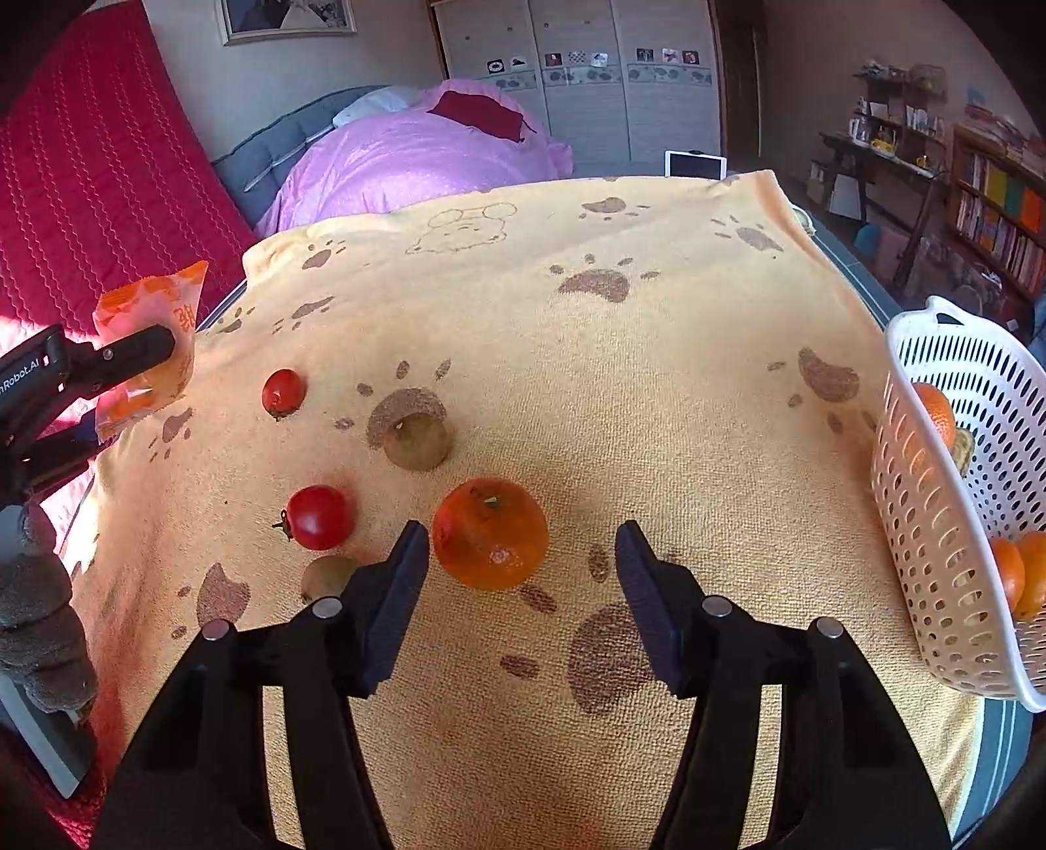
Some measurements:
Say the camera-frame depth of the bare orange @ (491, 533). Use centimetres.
Maybe 12.4 centimetres.

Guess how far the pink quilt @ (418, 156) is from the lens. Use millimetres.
Maybe 879 millimetres.

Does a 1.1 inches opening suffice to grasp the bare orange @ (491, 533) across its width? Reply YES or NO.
NO

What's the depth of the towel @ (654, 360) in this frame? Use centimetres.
I'd estimate 19.9 centimetres.

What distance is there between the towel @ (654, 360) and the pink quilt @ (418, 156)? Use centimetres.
Looks like 103.0 centimetres.

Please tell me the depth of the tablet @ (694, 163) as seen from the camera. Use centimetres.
104.6 centimetres, roughly.

